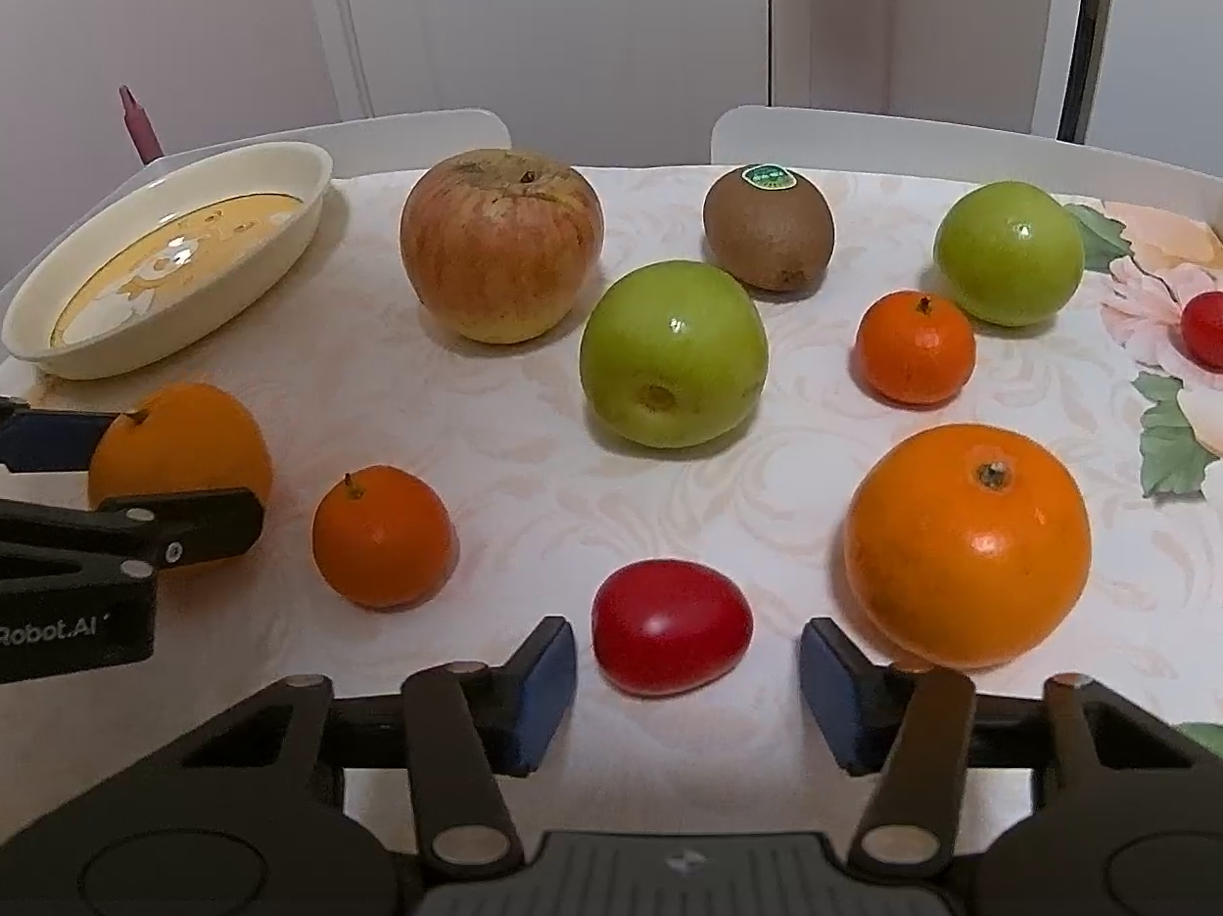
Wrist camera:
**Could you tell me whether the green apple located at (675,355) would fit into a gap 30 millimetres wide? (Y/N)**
N.

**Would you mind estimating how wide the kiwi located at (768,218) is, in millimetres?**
48

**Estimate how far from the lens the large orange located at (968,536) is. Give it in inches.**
5.6

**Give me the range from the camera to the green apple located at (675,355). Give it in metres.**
0.188

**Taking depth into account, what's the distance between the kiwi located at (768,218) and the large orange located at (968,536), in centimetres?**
15.5

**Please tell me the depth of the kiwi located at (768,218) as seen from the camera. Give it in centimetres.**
25.3

